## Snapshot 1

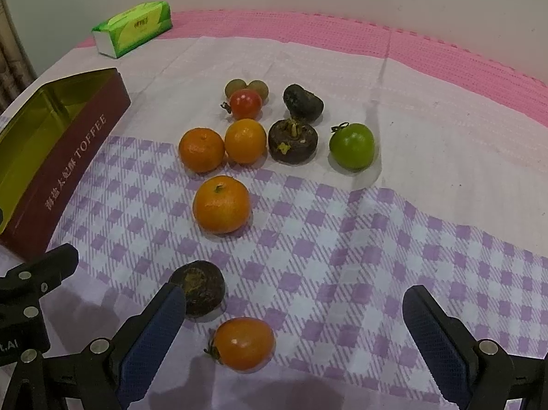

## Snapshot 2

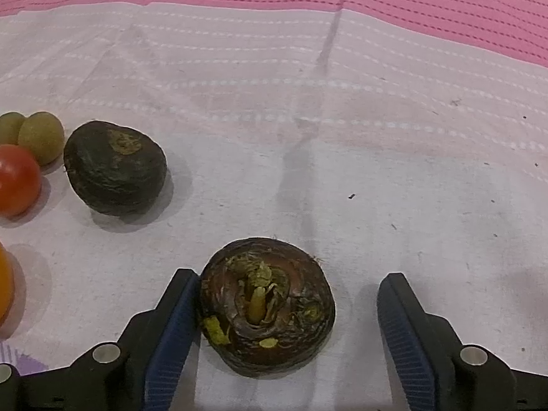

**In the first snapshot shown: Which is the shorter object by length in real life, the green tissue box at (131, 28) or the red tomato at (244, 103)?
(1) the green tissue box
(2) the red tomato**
2

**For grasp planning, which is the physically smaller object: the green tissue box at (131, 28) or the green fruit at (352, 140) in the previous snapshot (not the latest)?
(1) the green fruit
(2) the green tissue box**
1

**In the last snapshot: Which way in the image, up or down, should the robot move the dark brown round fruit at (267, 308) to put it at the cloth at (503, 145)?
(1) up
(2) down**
1

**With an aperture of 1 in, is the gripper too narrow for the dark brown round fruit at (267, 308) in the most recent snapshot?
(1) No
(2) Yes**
2

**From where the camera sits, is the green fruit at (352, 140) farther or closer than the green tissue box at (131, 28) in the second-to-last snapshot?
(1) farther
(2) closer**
2

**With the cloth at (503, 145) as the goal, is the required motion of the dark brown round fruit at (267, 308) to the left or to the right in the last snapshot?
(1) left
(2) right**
2

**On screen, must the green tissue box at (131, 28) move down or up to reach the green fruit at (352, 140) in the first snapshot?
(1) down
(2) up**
1

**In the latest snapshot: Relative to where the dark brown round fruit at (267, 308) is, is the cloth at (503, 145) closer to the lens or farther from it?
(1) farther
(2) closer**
1

